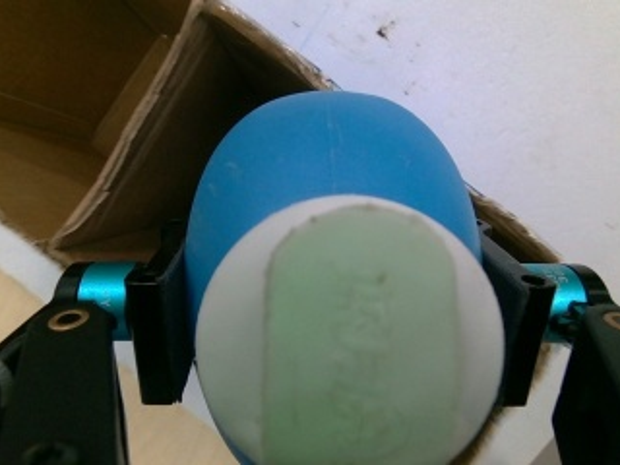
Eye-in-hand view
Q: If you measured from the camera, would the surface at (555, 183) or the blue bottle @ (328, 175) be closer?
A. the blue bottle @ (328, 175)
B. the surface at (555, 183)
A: A.
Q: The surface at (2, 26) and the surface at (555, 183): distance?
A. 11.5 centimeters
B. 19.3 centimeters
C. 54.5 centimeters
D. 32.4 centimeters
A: D.
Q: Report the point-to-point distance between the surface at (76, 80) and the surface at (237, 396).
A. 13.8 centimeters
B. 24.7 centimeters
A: B.
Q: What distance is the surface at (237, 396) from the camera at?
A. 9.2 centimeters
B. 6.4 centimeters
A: B.
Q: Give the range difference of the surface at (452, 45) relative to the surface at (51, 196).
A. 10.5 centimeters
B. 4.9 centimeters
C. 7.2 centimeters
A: A.
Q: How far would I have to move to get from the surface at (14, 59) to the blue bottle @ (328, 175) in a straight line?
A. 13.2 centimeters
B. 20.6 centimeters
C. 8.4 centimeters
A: B.
